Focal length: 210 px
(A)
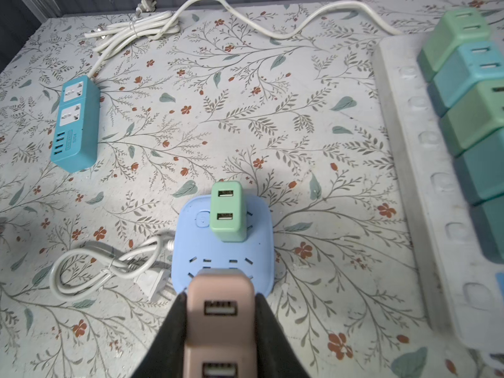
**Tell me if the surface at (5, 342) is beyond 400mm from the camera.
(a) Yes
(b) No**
b

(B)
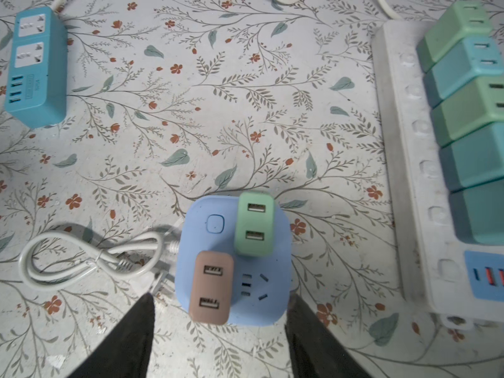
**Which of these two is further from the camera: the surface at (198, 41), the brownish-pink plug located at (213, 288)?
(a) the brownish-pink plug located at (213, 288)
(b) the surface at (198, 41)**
b

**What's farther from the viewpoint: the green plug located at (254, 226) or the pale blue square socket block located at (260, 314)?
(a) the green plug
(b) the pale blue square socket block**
b

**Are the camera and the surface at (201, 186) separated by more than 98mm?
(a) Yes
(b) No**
a

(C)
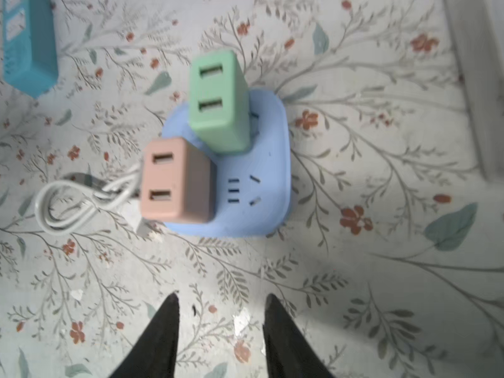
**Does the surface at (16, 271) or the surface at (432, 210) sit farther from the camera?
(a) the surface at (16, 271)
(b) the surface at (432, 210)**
a

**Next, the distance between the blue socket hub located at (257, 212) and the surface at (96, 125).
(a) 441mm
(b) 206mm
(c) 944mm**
b

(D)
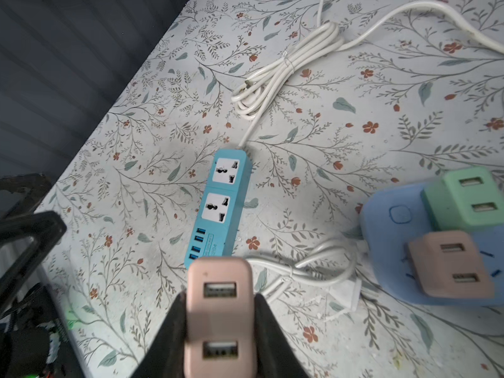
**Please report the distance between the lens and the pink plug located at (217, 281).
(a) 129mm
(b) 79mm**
b

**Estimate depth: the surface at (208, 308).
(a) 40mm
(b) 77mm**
b

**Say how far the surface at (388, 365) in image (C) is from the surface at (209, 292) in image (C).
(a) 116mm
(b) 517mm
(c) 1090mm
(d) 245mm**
a

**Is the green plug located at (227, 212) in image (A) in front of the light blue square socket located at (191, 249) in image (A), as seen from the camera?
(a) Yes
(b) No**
a

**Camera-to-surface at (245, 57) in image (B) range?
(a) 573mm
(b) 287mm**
b

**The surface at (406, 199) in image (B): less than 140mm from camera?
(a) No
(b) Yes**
a

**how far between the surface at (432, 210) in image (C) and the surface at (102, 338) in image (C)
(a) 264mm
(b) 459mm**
a

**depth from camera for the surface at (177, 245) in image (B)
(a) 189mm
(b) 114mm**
a

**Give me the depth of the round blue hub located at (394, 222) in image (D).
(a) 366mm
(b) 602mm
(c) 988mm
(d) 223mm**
d

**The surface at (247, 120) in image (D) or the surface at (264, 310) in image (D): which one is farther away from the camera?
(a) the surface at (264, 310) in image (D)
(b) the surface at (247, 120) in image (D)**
b

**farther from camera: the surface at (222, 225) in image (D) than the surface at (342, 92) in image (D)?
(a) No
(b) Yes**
a

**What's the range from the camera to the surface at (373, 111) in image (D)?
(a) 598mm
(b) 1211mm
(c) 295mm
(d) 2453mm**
c

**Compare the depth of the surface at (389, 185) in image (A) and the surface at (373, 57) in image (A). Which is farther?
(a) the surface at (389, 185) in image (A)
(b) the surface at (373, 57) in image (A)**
b

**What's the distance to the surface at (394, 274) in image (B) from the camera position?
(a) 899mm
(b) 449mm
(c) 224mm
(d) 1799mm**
c

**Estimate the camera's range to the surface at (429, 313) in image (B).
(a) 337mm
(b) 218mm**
b

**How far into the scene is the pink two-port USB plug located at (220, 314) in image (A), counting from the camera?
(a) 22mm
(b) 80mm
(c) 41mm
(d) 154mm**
b

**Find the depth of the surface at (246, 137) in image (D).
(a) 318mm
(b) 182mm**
a

